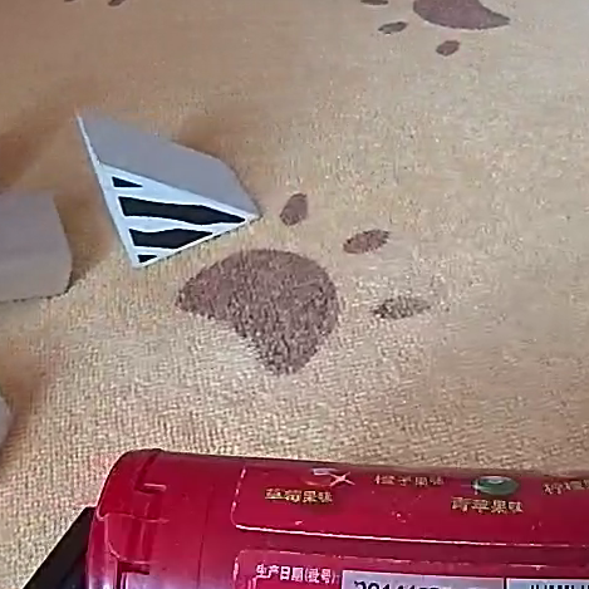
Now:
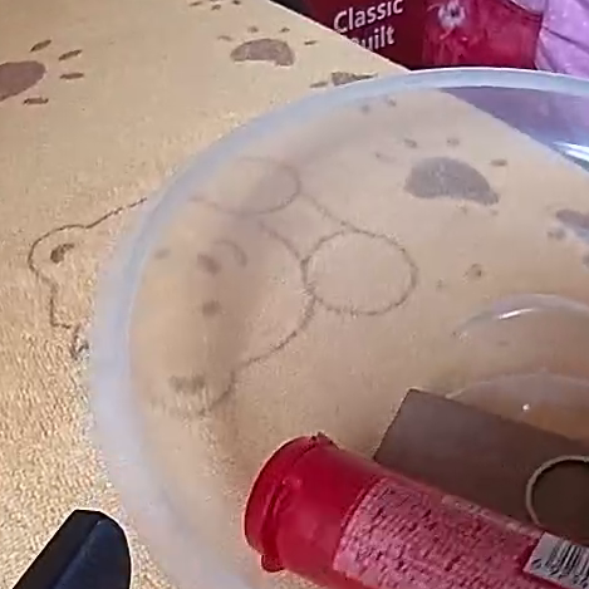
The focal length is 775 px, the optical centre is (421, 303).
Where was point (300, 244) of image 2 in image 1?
out of view
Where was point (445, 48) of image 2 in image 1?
out of view
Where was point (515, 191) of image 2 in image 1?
out of view
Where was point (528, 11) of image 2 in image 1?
out of view
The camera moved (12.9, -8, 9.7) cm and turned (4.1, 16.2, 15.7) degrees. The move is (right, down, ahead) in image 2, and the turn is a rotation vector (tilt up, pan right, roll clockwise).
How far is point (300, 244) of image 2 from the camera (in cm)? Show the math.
Same point in image 1: out of view, so can't triangulate
Depth by eye ≈ 24.5 cm
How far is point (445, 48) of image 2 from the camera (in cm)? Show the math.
Same point in image 1: out of view, so can't triangulate
Depth by eye ≈ 135.0 cm
